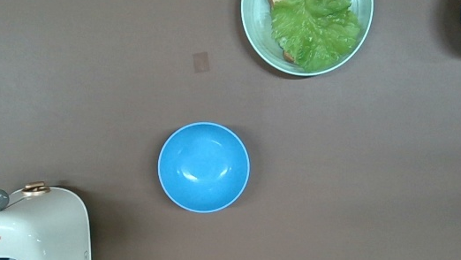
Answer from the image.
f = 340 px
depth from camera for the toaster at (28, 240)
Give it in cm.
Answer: 40.7 cm.
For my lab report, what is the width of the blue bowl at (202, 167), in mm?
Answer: 136 mm.
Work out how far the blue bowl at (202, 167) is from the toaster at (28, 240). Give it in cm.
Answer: 26.3 cm.
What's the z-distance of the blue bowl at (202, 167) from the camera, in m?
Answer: 0.547 m.
